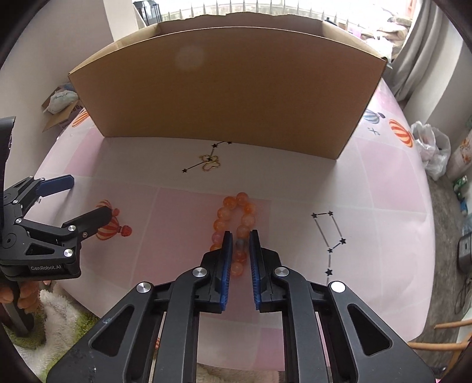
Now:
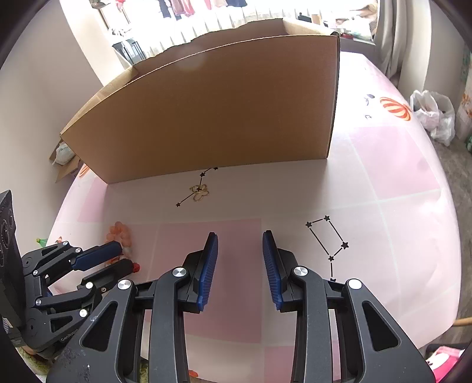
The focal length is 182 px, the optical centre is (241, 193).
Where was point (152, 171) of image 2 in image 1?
[159, 132]
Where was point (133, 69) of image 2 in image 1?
[157, 27]
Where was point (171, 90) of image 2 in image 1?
[219, 53]
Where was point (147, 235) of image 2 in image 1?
[144, 198]
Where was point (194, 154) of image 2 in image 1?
[213, 123]
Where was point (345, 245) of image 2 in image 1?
[343, 241]
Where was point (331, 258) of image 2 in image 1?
[330, 250]
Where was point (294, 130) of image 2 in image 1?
[319, 126]
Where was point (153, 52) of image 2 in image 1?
[170, 18]
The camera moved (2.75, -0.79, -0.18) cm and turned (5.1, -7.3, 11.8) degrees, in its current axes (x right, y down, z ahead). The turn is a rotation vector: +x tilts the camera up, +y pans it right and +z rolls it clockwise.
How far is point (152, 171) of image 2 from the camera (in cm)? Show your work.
Same point in image 1: (159, 132)
Lens distortion: too large to triangulate
Depth by eye: about 19.0 cm
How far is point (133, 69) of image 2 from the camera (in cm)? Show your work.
Same point in image 1: (157, 27)
Lens distortion: too large to triangulate
Depth by eye: about 24.2 cm
